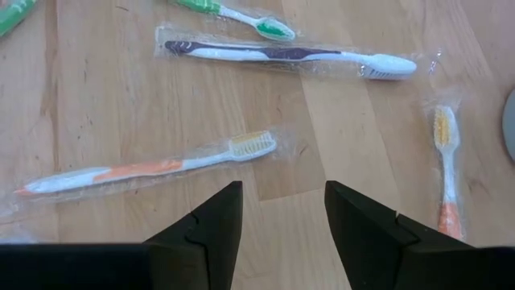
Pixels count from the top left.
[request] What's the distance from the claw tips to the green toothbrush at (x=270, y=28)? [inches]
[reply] 5.3 in.
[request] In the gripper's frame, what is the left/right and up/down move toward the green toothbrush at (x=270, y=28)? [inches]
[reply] Left 0.1 in and up 2.8 in.
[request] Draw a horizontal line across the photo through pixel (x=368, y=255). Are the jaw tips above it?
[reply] Yes.
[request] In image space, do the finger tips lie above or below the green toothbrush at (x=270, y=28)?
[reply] Below.
